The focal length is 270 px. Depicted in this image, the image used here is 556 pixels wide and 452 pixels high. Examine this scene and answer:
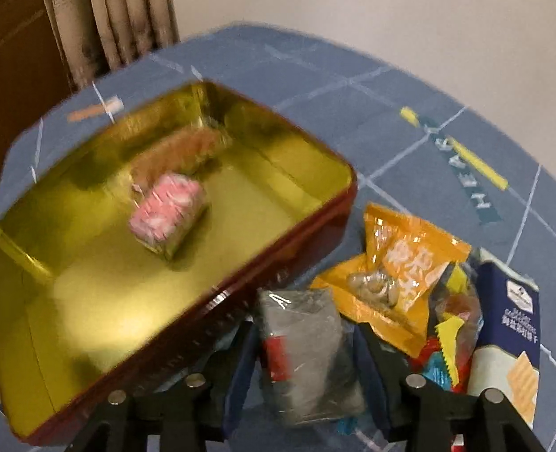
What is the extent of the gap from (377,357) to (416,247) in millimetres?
76

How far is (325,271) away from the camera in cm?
14.5

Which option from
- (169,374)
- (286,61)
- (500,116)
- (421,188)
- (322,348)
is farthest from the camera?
(286,61)

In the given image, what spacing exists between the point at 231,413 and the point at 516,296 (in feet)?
0.553

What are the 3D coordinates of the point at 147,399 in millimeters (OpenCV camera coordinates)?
(-42, 52, 65)

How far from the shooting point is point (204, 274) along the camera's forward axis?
15.9 cm

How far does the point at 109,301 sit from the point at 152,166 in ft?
0.333

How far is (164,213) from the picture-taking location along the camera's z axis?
0.511ft

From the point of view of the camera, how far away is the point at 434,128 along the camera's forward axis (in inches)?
9.59

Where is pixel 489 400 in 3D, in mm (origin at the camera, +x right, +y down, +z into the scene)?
(61, 49, 48)

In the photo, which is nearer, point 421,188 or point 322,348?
point 322,348

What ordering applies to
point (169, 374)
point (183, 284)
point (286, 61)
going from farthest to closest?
1. point (286, 61)
2. point (183, 284)
3. point (169, 374)

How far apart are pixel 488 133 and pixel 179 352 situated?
373 millimetres

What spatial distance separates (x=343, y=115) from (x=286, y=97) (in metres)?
0.067

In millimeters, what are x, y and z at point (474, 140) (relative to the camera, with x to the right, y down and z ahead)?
(213, -102, 235)

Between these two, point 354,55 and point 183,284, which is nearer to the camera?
point 183,284

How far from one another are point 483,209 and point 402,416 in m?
0.198

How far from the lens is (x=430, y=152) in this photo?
0.220 metres

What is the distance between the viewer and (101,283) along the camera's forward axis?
15.9 centimetres

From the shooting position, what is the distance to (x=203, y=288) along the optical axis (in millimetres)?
154

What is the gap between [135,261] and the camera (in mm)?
167

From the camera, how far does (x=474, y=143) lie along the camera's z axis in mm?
233

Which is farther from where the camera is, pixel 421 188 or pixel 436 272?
pixel 421 188
